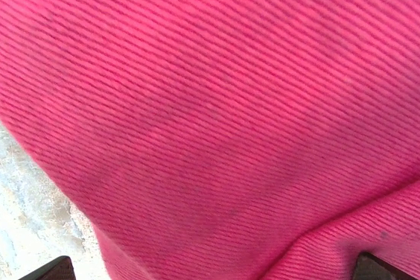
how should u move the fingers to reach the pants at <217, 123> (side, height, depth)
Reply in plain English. That's 0.1 centimeters right, 4.9 centimeters up and 0.2 centimeters forward.
